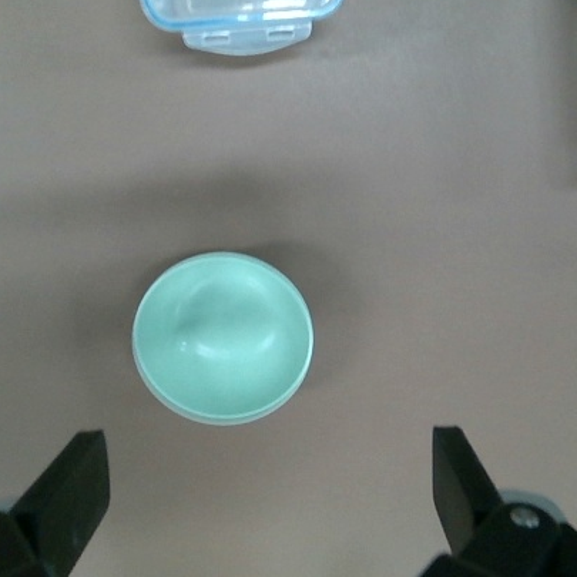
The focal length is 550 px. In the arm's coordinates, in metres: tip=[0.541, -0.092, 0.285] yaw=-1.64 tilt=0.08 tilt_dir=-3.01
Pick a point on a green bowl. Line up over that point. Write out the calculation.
Green bowl: at (222, 328)
Going straight down, the gripper lands at: (283, 242)
Error right in the picture ≈ -0.052 m
Error up in the picture ≈ -0.071 m
Picture right, in the arm's axes = (cos(yaw), sin(yaw)) = (cos(-1.64), sin(-1.64)) = (-0.069, -0.998)
Picture up, in the arm's axes = (-sin(yaw), cos(yaw)) = (0.998, -0.069)
Move = error right × picture right + error up × picture up = -0.052 × (-0.069, -0.998) + (-0.071) × (0.998, -0.069) = (-0.067, 0.057) m
Goal = tip + move = (0.541, -0.092) + (-0.067, 0.057) = (0.474, -0.035) m
Length of the move = √((-0.067)² + 0.057²) = 0.088 m
Lined up to begin with (within 0.02 m)? 0.088 ≥ 0.02, so no
